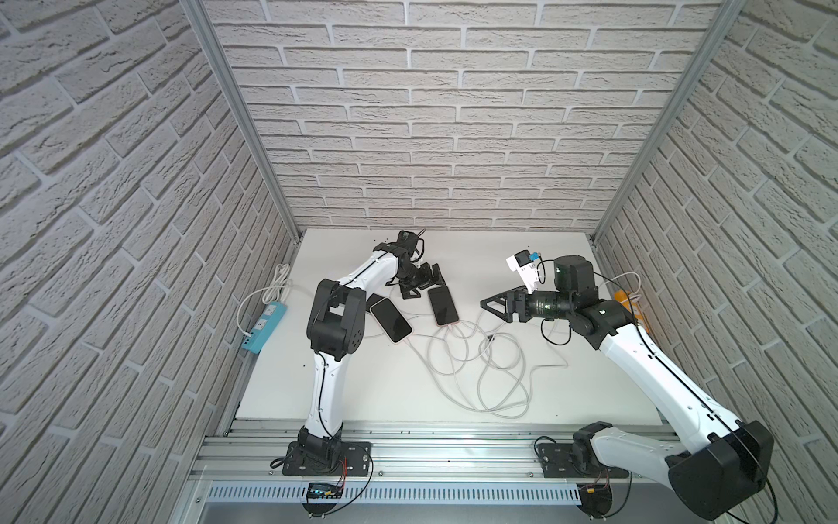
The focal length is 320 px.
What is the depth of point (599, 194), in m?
1.117
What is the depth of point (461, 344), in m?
0.948
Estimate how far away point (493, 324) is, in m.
0.976
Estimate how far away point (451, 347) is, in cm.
93.6
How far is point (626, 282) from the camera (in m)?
1.090
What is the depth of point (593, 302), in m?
0.591
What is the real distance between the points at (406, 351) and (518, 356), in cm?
32.4
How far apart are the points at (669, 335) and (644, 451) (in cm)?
49.9
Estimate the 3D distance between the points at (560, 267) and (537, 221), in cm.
67.3
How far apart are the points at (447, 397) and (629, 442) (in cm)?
41.4
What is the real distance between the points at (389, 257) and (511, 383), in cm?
49.0
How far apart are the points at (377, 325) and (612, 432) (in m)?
0.640
